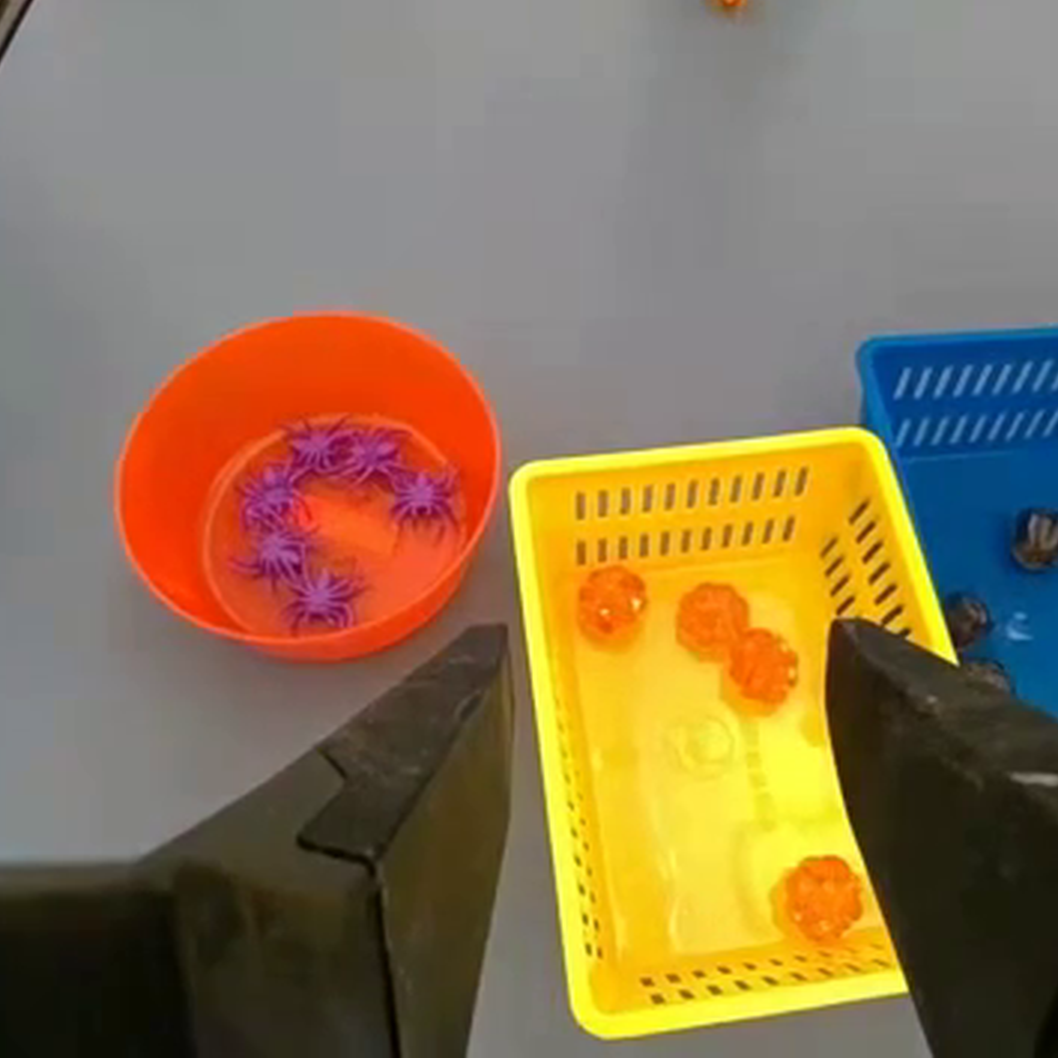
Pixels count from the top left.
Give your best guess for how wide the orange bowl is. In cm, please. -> approximately 11.5 centimetres
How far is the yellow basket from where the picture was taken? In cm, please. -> approximately 29.3 centimetres
